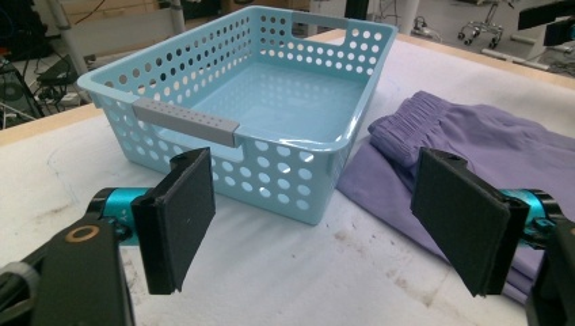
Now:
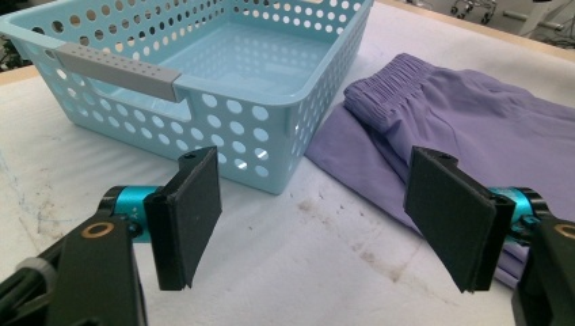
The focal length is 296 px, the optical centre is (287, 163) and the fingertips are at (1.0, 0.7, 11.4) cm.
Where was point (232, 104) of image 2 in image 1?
[281, 149]
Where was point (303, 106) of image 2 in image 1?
[341, 149]
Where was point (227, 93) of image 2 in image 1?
[278, 140]
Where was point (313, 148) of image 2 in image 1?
[344, 182]
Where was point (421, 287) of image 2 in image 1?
[452, 311]
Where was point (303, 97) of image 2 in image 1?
[344, 144]
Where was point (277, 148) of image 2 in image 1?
[318, 185]
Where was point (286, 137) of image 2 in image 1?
[328, 177]
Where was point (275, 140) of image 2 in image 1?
[318, 179]
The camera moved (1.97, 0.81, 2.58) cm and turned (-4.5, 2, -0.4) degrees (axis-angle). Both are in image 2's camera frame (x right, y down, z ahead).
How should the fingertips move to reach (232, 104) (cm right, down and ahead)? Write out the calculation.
Same point in image 1: (281, 149)
Lens distortion: small
With the camera's turn undone = (281, 149) rotated by (4.5, -2, 0.4) degrees = (271, 125)
Parallax in x = 271 - 232 = 39 px
Pixels from centre = 271 - 287 = -16 px
Depth = (focal length · move right - pixels from centre · move ahead) / parallax = (296 · 1.97 - (-16) · 2.58) / 39 = (583.12 - (-41.28)) / 39 = 624.4 / 39 = 16.0 cm
Right of the camera = (x - centre x) · depth / focal length = (232 - 287) · 16.0 / 296 = -3.0 cm
Down from the camera = (y - centre y) · depth / focal length = (104 - 163) · 16.0 / 296 = -3.2 cm
Offset = (right, down, depth) - fingertips = (-3.0, -3.2, 16.0) - (1.0, 0.7, 11.4) = (-4.0, -3.9, 4.6) cm
If I closed now, would that point be between the fingertips? no
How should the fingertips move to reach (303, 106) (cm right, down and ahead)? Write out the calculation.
Same point in image 1: (341, 149)
Lens distortion: small
With the camera's turn undone = (341, 149) rotated by (4.5, -2, 0.4) degrees = (331, 126)
Parallax in x = 331 - 303 = 28 px
Pixels from centre = 331 - 287 = 44 px
Depth = (focal length · move right - pixels from centre · move ahead) / parallax = (296 · 1.97 - 44 · 2.58) / 28 = (583.12 - 113.52) / 28 = 469.6 / 28 = 16.8 cm
Right of the camera = (x - centre x) · depth / focal length = (303 - 287) · 16.8 / 296 = 0.9 cm
Down from the camera = (y - centre y) · depth / focal length = (106 - 163) · 16.8 / 296 = -3.2 cm
Offset = (right, down, depth) - fingertips = (0.9, -3.2, 16.8) - (1.0, 0.7, 11.4) = (-0.1, -3.9, 5.4) cm
If I closed now, would that point be between the fingertips? no
